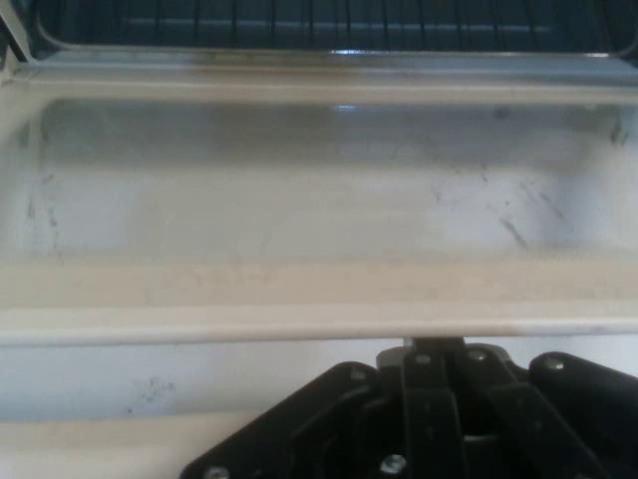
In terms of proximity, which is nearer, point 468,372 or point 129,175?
point 468,372

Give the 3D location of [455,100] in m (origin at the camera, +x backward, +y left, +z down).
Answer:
(-0.382, -0.085, -0.087)

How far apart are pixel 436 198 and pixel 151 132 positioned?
181mm

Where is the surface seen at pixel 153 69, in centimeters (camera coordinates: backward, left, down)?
(-35.7, 9.8, -10.0)

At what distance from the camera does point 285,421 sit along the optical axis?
0.12 m

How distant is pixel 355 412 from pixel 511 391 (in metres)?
0.03

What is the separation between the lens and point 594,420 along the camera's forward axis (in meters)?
0.13

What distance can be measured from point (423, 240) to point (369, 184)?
0.05 m

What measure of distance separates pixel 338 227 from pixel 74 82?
0.18 metres

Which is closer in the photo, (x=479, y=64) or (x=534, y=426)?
(x=534, y=426)

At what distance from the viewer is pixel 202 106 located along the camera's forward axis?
0.38m

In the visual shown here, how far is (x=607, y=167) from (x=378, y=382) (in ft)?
1.05

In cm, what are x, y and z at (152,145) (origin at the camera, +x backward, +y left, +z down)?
(-37.2, 10.3, -5.8)

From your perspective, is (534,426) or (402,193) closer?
(534,426)

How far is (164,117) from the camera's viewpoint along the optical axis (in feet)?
1.24

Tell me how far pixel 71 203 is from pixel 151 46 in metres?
0.10

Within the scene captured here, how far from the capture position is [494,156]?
0.39 m

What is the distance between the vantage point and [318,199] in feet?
1.21

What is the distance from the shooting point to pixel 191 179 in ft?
1.20

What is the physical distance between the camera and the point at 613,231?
0.37 m

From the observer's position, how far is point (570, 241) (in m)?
0.37
